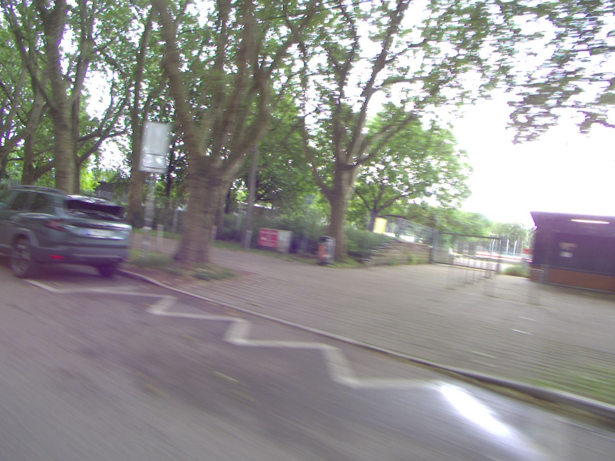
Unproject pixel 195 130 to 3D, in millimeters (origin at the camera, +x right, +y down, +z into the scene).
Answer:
(-2698, -2346, 9428)

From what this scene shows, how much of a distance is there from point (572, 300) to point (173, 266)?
12.7m

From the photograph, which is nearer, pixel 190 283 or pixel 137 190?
pixel 190 283

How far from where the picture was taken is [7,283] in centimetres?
687

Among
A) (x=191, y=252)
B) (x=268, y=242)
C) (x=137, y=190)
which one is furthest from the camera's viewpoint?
(x=137, y=190)

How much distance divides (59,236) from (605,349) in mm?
9800

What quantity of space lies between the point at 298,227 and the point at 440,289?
810 centimetres

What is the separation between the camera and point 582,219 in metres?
16.5

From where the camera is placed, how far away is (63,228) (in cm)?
689

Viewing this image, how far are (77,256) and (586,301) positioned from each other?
1484 cm

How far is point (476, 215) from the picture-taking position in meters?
27.4

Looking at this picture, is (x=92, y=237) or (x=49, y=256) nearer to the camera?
(x=49, y=256)

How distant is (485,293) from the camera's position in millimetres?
11826

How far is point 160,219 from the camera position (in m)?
24.2

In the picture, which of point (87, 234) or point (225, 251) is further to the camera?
point (225, 251)

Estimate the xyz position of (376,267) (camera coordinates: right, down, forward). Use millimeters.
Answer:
(3048, 1583, 16596)

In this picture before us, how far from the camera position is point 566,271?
17.8 metres

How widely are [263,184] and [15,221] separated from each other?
1165 inches

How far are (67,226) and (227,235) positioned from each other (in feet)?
45.1

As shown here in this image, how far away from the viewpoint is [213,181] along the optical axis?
32.3 feet

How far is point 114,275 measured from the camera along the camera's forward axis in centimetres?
858

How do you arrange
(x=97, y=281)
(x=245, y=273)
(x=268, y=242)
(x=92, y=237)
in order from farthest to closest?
(x=268, y=242), (x=245, y=273), (x=97, y=281), (x=92, y=237)

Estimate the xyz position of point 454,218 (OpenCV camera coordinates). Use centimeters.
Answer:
(1051, -81, 2665)
